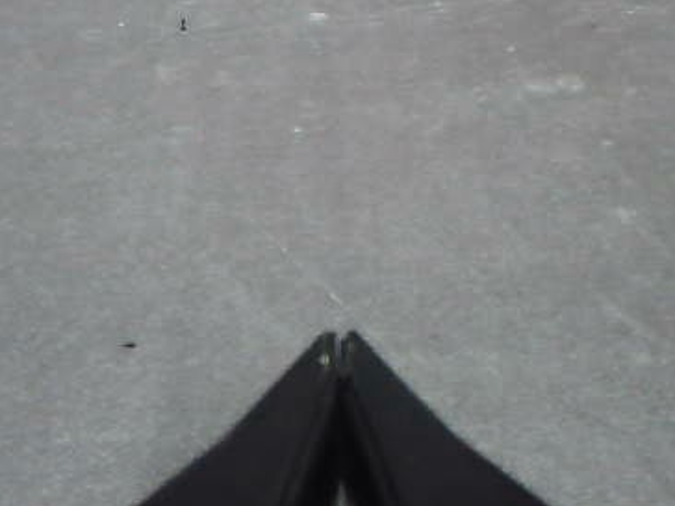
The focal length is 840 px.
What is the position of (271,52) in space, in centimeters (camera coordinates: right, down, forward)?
(-3.5, -10.5, 43.5)

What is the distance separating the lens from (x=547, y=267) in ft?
1.02

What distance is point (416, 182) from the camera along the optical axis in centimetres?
35.0

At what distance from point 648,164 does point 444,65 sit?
0.12m

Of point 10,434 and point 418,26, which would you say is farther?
point 418,26

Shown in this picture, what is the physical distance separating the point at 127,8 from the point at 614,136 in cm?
27.5

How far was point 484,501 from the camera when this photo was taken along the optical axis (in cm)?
8.4

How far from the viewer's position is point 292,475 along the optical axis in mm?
89

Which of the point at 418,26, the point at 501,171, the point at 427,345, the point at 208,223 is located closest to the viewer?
the point at 427,345

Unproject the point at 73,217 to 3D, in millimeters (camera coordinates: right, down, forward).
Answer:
(-101, -14, 324)

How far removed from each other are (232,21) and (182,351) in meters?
0.25

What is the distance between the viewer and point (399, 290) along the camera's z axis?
11.77 inches

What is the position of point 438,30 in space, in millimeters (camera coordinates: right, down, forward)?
(57, -125, 465)

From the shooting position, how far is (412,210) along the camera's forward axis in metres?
0.34

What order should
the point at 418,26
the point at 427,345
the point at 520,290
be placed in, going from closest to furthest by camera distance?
the point at 427,345
the point at 520,290
the point at 418,26

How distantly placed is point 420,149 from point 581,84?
0.11 m

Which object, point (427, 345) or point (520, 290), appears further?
point (520, 290)

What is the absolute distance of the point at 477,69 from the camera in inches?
16.95

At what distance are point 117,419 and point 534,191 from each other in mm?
190

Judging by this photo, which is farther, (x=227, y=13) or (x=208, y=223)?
(x=227, y=13)

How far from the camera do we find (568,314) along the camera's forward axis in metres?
0.29

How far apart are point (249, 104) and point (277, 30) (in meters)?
0.08

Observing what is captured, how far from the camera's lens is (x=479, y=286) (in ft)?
0.99
